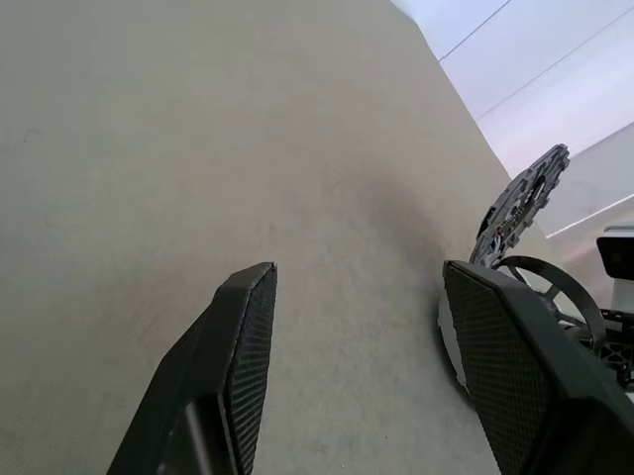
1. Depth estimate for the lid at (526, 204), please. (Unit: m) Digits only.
0.214
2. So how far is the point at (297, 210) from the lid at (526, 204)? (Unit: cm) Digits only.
12.6
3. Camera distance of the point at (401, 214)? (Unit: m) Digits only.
0.265
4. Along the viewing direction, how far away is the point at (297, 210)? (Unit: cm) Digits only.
19.6
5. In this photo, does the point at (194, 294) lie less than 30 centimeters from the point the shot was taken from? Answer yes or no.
yes
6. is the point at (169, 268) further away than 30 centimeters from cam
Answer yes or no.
no
